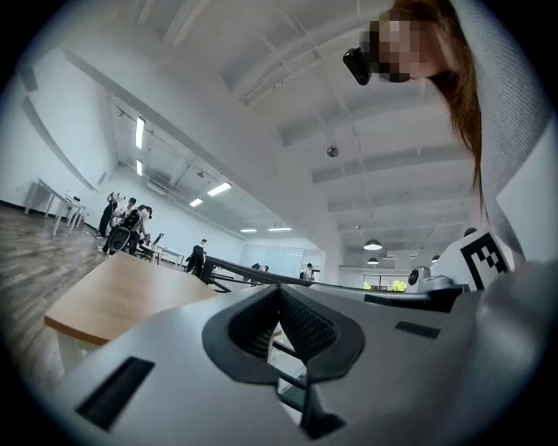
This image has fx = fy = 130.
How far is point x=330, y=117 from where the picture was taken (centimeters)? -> That's 197.5 centimeters.
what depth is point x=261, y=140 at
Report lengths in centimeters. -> The camera is 220.4 centimeters from point x=261, y=140.
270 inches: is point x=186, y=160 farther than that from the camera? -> No.
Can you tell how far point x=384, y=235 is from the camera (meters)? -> Close to 4.583 meters.
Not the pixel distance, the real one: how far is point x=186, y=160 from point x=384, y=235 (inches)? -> The distance is about 303.2 inches.
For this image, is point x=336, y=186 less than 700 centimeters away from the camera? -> Yes.
